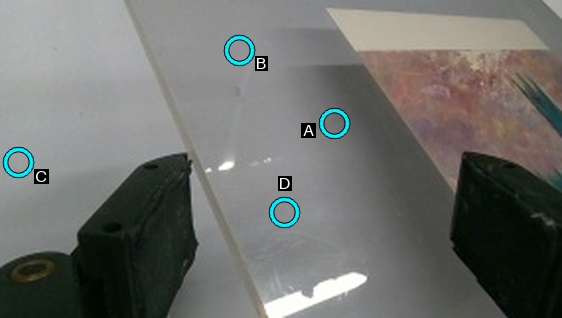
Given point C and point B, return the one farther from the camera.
Point B.
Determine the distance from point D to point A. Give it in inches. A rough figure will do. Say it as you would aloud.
Two inches.
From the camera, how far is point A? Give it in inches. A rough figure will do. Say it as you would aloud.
Six inches.
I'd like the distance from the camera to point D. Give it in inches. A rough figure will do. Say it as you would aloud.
Five inches.
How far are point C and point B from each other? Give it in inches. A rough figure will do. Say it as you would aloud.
Three inches.
